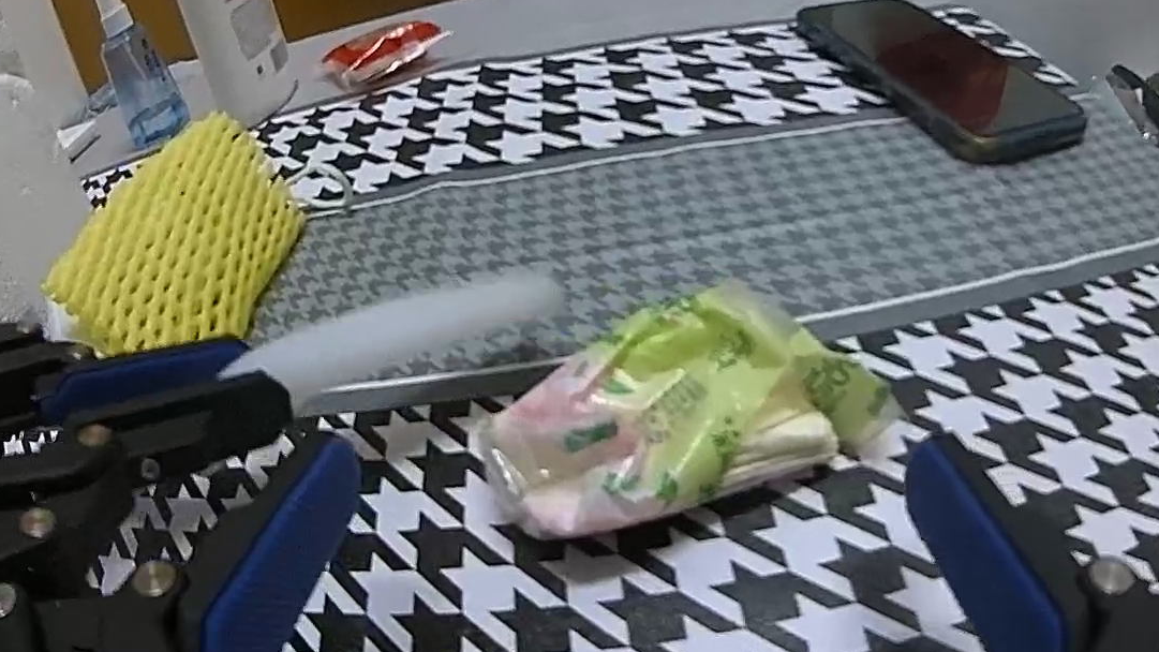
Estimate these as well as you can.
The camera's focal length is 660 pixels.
**Question:** To centre the red packet at <384, 48>, which direction would be productive to pan, right or left?
Options: right | left
**Answer:** left

**Question:** In the camera's view, should the gripper head right or left to get from the dark phone to the red packet at <384, 48>?
Options: left | right
**Answer:** left

**Question:** To nest the pack onto the dark phone, which horizontal direction must the pack move as the camera sees it: left or right?
Options: left | right
**Answer:** right

**Question:** Moving your eyes downward from the top of the picture, which do you hit first: the pack or the dark phone?
Options: the dark phone | the pack
**Answer:** the dark phone

**Question:** If the arm is centered on the small blue spray bottle at <137, 75> and needs to be centered on the pack, does it move right or left in the camera view?
Options: left | right
**Answer:** right

**Question:** If a lamp at the camera lit two equally pale objects, which would get more light, the pack or the red packet at <384, 48>?
Options: the pack | the red packet
**Answer:** the pack

